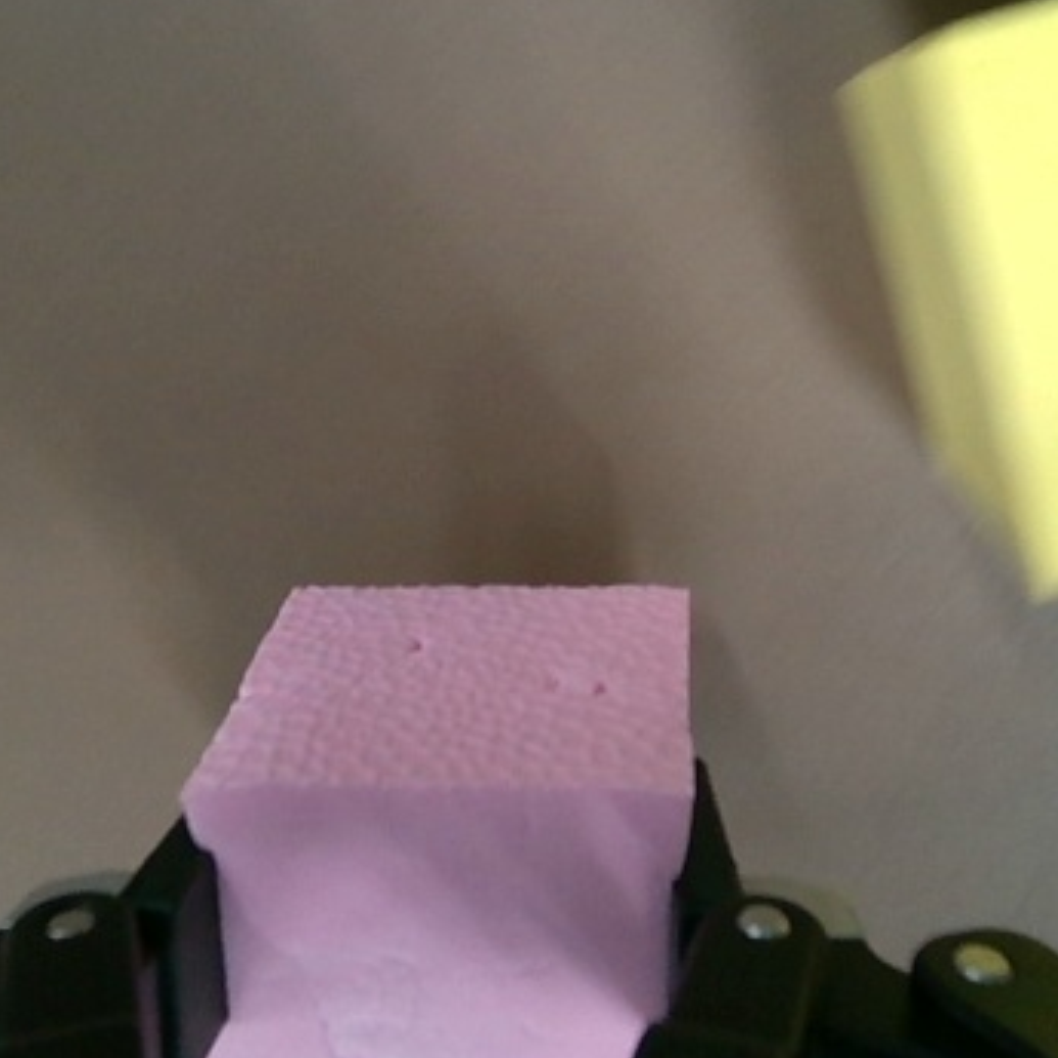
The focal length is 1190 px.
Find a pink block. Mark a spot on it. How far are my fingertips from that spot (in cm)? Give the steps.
Where the fingertips would meet: pixel (459, 861), depth ≈ 16.4 cm
Pink block: pixel (440, 798), depth ≈ 11.8 cm
Forward = object depth − fingertip depth = 11.8 − 16.4 = -4.6 cm
Right of the fingertips ≈ 0.1 cm
Down from the fingertips ≈ -2.4 cm
Distance = √(forward² + right² + down²) = √((-4.6)² + 0.1² + (-2.4)²) = 5.2 cm
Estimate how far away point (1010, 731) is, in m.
0.200
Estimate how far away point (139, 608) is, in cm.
21.7
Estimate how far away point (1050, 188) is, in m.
0.124
